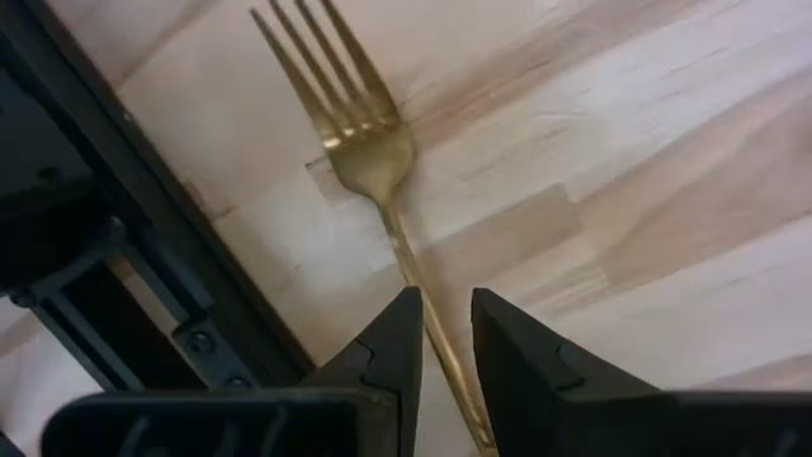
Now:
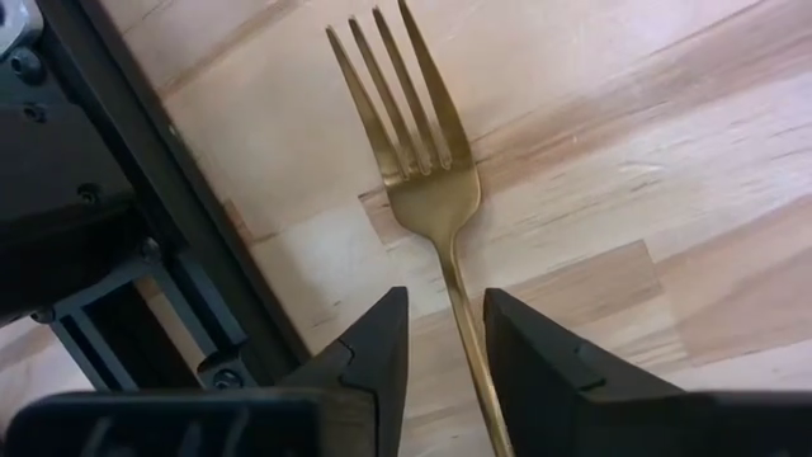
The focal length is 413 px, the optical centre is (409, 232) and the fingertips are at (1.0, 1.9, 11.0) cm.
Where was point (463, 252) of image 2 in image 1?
[403, 209]
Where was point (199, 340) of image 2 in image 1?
[172, 310]
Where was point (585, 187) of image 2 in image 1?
[505, 138]
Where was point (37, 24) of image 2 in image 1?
out of view
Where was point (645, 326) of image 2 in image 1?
[570, 262]
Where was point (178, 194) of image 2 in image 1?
[137, 177]
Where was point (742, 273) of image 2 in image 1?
[646, 206]
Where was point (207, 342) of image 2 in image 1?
[180, 311]
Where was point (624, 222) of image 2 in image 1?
[543, 168]
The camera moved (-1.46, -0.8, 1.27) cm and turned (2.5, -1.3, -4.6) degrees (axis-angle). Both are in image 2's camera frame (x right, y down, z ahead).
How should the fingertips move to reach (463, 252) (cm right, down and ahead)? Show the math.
Match in image 1: (403, 209)
Lens distortion: small
With the camera's turn undone = (403, 209) rotated by (-2.5, 1.3, 4.6) degrees = (414, 227)
Parallax in x = 414 − 463 = -49 px
Pixels from centre = 414 − 409 = 5 px
Depth = (focal length × move right − pixels from centre × move ahead) ÷ parallax = (413 × (-1.46) − 5 × 1.27) ÷ (-49) = (-602.98 − 6.35) ÷ (-49) = -609.33 ÷ (-49) = 12.4 cm
Right of the camera = (x − centre x) × depth ÷ focal length = (463 − 409) × 12.4 ÷ 413 = 1.6 cm
Down from the camera = (y − centre y) × depth ÷ focal length = (252 − 232) × 12.4 ÷ 413 = 0.6 cm
From the fingertips = (right, down, depth) − fingertips = (1.6, 0.6, 12.4) − (1.0, 1.9, 11.0) = (0.6, -1.3, 1.4) cm
Between the fingers? no
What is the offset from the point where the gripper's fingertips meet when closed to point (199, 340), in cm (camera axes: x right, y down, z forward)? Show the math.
Match in image 1: (172, 310)
Lens distortion: small
With the camera's turn undone = (172, 310) rotated by (-2.5, 1.3, 4.6) degrees = (176, 309)
Parallax in y = 309 − 340 = -31 px
Pixels from centre = 309 − 232 = 77 px
Depth = (focal length × move down − pixels from centre × move ahead) ÷ parallax = (413 × (-0.8) − 77 × 1.27) ÷ (-31) = (-330.4 − 97.79) ÷ (-31) = -428.19 ÷ (-31) = 13.8 cm
Right of the camera = (x − centre x) × depth ÷ focal length = (199 − 409) × 13.8 ÷ 413 = -7.0 cm
Down from the camera = (y − centre y) × depth ÷ focal length = (340 − 232) × 13.8 ÷ 413 = 3.6 cm
From the fingertips = (right, down, depth) − fingertips = (-7.0, 3.6, 13.8) − (1.0, 1.9, 11.0) = (-8.0, 1.7, 2.8) cm
Between the fingers? no
